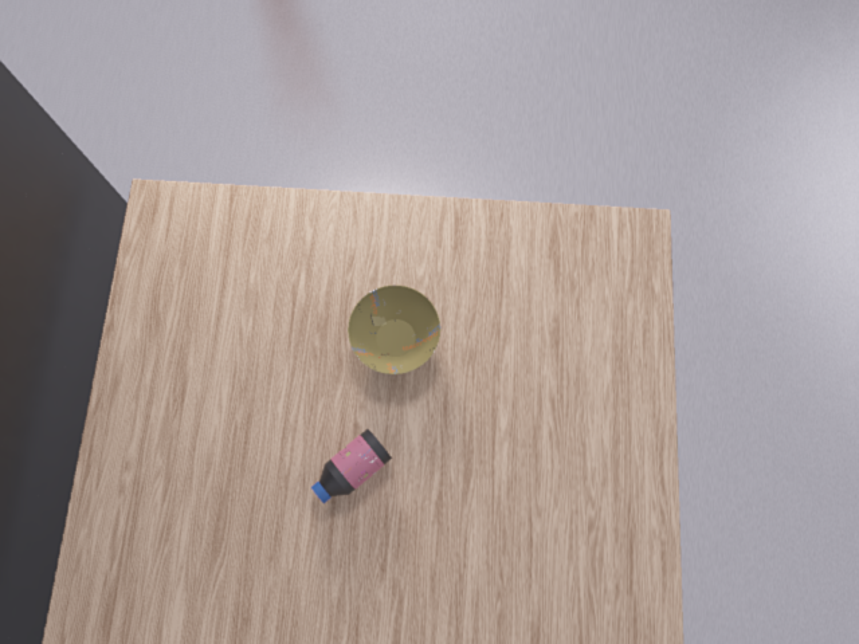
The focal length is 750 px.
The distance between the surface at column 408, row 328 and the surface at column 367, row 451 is 208 millimetres.
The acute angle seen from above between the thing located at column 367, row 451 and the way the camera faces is 50 deg.
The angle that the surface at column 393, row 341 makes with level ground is 0 deg.
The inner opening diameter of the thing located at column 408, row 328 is 134 millimetres.
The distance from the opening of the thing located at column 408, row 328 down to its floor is 52 millimetres.
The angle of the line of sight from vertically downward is 16 deg.
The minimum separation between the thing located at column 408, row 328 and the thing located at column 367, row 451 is 82 millimetres.
